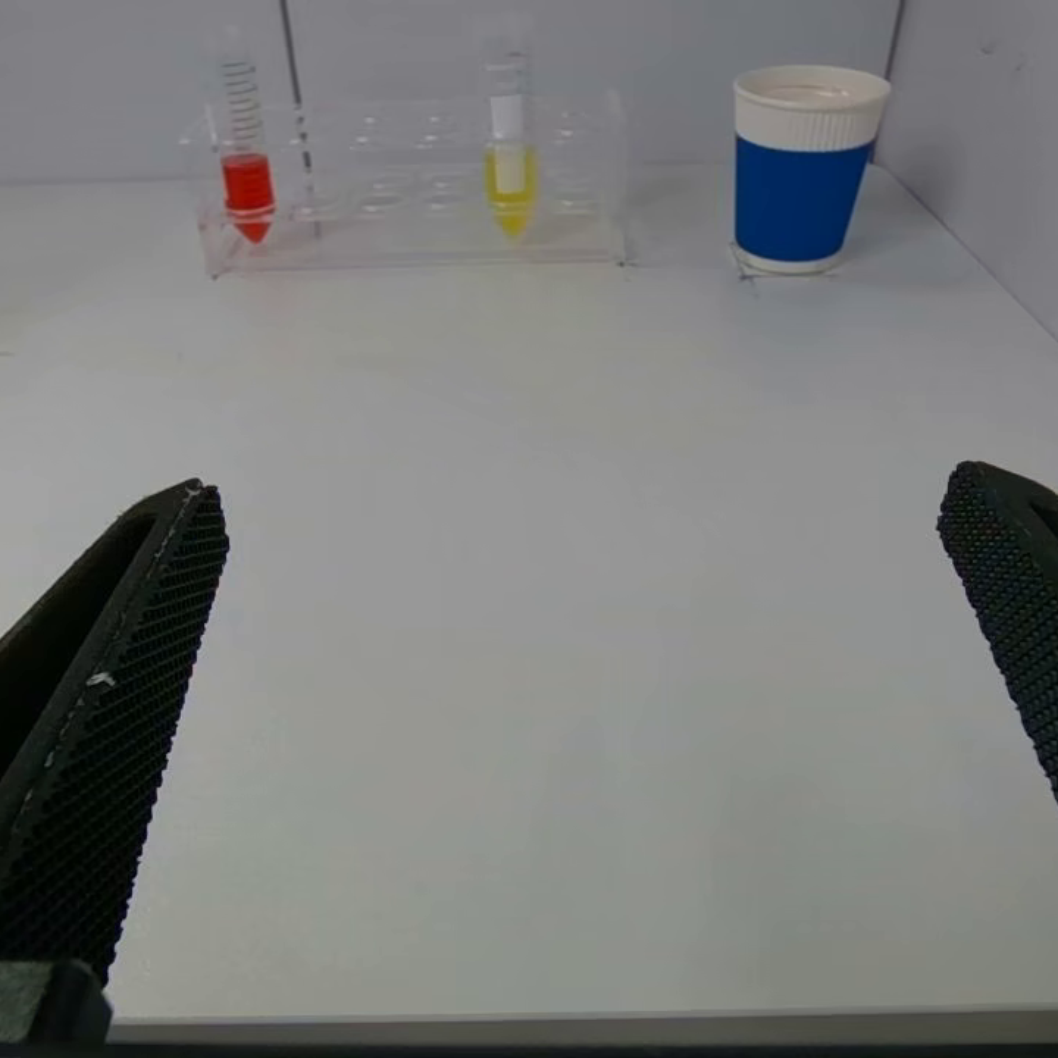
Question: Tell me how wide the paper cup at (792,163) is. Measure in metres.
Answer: ~0.064 metres.

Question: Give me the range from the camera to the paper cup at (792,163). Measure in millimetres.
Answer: ~476 millimetres.

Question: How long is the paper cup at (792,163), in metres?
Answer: ~0.109 metres.

